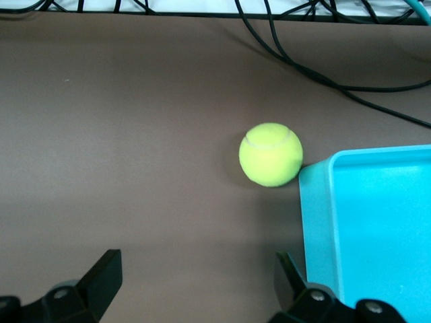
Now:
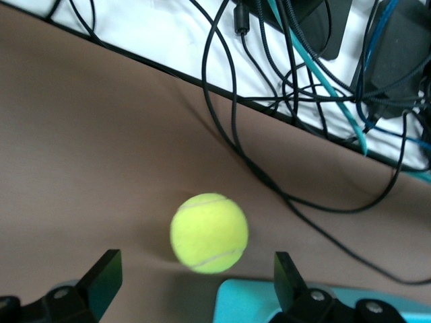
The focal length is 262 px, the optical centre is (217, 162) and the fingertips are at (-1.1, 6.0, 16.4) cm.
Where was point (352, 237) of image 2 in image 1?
[427, 111]
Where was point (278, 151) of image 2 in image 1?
[325, 50]
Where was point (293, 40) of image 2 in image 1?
out of view
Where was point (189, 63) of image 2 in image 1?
[225, 3]
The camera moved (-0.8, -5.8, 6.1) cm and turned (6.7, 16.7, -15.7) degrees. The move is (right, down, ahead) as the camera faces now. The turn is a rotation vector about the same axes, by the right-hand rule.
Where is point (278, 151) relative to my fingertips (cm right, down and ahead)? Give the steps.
Same point in image 1: (325, 50)
Lens distortion: small
With the camera's turn undone = (325, 50) rotated by (-6.7, -16.7, 15.7) degrees = (261, 111)
Parallax in y = 111 − 151 = -40 px
Pixels from centre = 111 − 162 = -51 px
Depth = (focal length × move down − pixels from centre × move ahead) ÷ parallax = (262 × (-5.8) − (-51) × 6.1) ÷ (-40) = (-1519.6 − (-311.1)) ÷ (-40) = -1208.5 ÷ (-40) = 30.2 cm
Right of the camera = (x − centre x) × depth ÷ focal length = (278 − 217) × 30.2 ÷ 262 = 7.0 cm
Down from the camera = (y − centre y) × depth ÷ focal length = (151 − 162) × 30.2 ÷ 262 = -1.3 cm
Offset = (right, down, depth) − fingertips = (7.0, -1.3, 30.2) − (-1.1, 6.0, 16.4) = (8.1, -7.3, 13.8) cm
Is that point where the fingertips would close? no
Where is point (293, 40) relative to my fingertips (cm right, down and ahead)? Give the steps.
Same point in image 1: out of view, so can't triangulate
Depth ≈ 29.7 cm
Right of the camera ≈ 8.7 cm
Down from the camera ≈ -14.1 cm
Offset = (right, down, depth) − fingertips = (8.7, -14.1, 29.7) − (-1.1, 6.0, 16.4) = (9.8, -20.1, 13.3) cm
Is that point where the fingertips would close? no
